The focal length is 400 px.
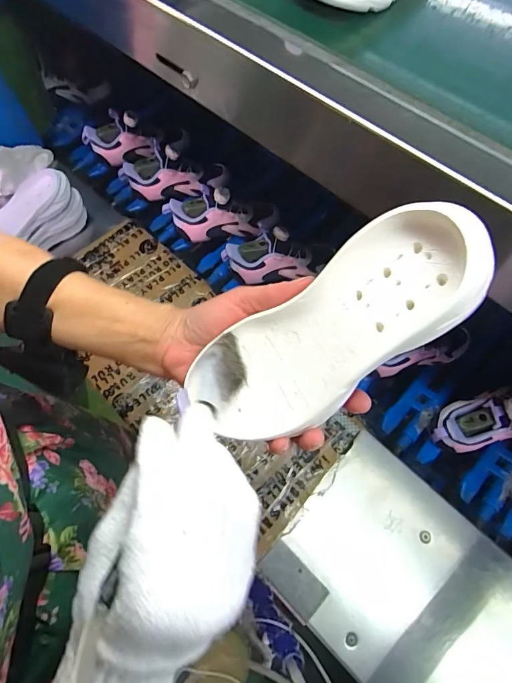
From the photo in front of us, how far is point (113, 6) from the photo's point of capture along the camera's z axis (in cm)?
42.3

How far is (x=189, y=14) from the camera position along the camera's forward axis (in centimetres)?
35.5

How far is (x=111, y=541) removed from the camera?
0.203 metres

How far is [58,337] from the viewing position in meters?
0.313

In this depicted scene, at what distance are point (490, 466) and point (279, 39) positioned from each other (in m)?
0.603

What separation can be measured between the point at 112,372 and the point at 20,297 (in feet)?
1.075

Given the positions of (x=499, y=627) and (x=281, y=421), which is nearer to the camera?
(x=281, y=421)

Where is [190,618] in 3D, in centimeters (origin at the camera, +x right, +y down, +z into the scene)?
(-2.8, 12.0, 17.3)

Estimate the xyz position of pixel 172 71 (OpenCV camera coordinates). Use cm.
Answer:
(-8.8, -28.7, 42.4)

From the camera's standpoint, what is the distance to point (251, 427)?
26.8 centimetres

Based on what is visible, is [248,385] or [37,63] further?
[37,63]

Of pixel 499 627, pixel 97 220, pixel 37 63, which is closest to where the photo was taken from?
pixel 97 220

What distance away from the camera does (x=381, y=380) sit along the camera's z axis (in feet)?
2.147

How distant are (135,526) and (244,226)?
0.630 meters

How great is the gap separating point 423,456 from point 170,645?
0.521 metres

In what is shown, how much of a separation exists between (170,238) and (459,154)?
0.576 metres

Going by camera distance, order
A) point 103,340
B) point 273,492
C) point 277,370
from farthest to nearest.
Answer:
point 273,492, point 103,340, point 277,370

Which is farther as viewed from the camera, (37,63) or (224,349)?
(37,63)

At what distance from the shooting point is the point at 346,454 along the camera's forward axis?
563mm

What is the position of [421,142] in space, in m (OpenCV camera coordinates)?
(0.118, -0.143, 0.286)

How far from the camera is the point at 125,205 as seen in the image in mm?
815

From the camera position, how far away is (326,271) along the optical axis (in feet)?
0.801

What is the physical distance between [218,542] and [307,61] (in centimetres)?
36.2
